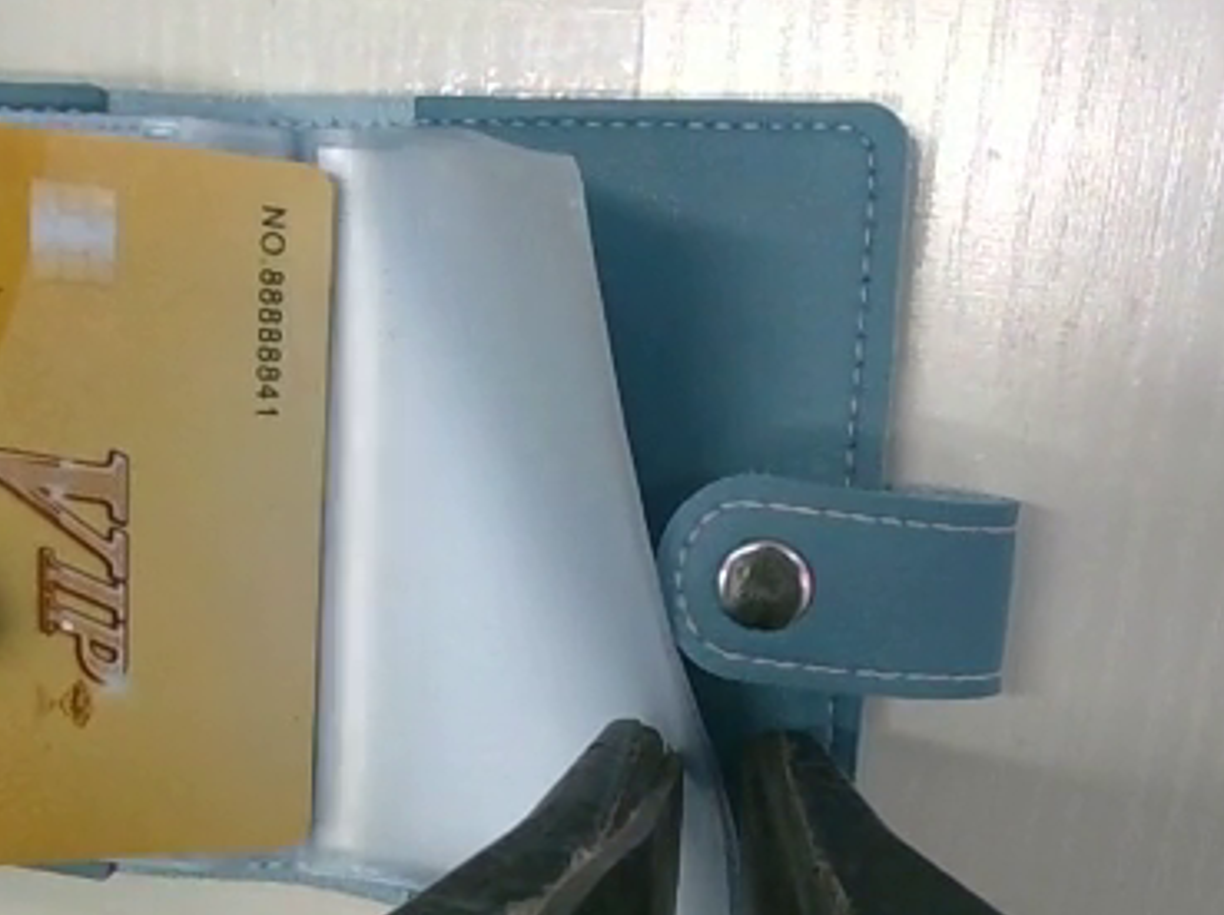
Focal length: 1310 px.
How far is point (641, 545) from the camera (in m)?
0.147
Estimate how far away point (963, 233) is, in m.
0.146
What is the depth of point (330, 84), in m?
0.158
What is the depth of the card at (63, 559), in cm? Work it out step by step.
Real size ≈ 8.0 cm
Edge pixels: (63, 134), (63, 860)
Size in the image = 860 - 134 = 726 px
Distance from the camera = focal length × real size / size in the image = 1310 × 8.0 / 726 = 14.4 cm
